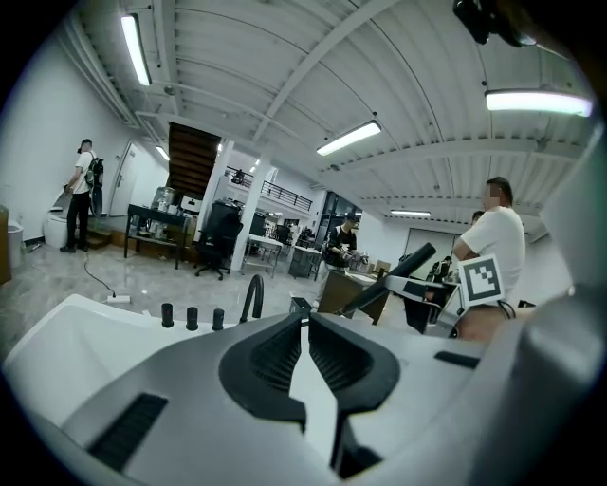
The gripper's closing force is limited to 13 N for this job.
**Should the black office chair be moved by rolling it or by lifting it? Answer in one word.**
Rolling

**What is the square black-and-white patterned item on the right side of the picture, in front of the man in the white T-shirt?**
It is a printed square marker with a blocky black-and-white pattern.

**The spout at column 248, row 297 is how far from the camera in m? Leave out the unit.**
0.54

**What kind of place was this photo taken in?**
It is a large indoor workspace with a shiny floor, white walls and long ceiling lights.

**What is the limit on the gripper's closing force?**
13 N

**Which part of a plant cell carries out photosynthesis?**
The chloroplast

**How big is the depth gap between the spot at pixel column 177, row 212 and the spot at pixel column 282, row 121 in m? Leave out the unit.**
0.37

